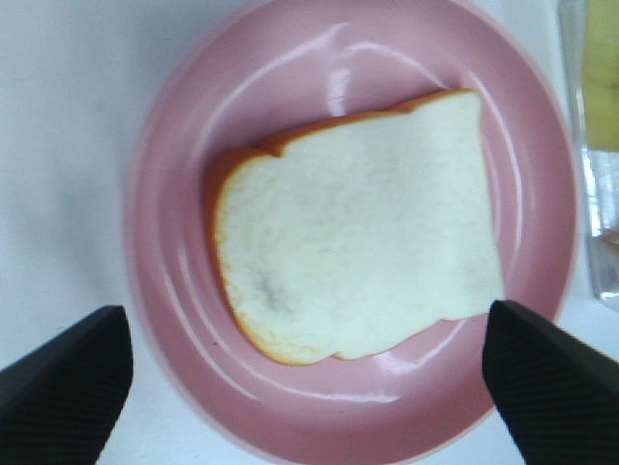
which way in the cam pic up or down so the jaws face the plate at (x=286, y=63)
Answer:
up
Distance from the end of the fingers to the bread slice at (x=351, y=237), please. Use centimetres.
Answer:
8.3 centimetres
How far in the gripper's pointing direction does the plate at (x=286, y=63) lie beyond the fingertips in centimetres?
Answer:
10.3 centimetres
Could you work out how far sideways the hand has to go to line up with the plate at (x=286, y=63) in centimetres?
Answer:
left 0.7 centimetres
